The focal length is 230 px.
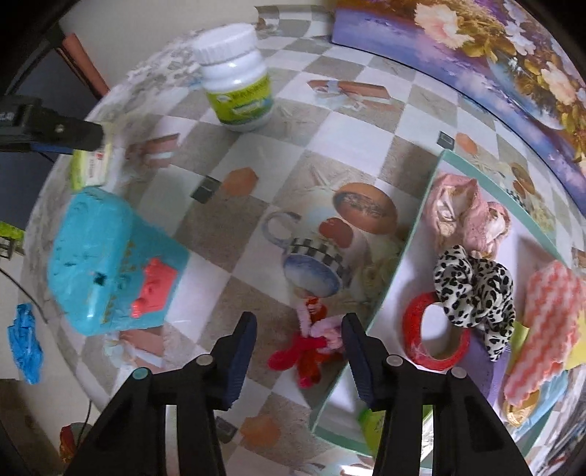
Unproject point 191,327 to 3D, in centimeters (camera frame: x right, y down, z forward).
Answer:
(-8.1, 5.4, 15.4)

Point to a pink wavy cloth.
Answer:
(542,330)

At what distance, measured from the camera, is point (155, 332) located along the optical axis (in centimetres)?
15.4

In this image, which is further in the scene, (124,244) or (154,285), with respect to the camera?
(154,285)

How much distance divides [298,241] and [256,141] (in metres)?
0.106

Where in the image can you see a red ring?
[432,337]

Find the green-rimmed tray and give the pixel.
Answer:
(403, 249)

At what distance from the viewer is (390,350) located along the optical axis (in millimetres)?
138

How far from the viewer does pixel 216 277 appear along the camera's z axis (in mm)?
161

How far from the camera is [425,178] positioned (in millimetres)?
167

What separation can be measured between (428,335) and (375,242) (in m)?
0.081

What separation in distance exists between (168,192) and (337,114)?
0.181 m

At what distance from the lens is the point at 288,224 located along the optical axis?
16.6 centimetres

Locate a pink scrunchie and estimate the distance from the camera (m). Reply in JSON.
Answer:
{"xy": [465, 212], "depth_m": 0.124}

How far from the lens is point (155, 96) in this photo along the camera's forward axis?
0.229 m

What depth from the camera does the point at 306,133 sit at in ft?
0.604

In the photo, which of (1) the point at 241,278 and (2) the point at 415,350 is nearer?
(2) the point at 415,350

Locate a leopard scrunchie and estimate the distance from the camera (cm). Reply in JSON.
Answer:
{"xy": [473, 289], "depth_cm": 10.6}

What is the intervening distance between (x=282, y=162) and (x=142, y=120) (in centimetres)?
23.7

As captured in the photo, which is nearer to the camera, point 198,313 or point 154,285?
point 154,285

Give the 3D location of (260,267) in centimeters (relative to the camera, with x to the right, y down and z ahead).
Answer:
(-2.6, 0.7, 16.0)

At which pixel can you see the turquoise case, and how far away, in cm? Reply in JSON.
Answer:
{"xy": [106, 264], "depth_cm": 8.2}

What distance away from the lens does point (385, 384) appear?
64 mm
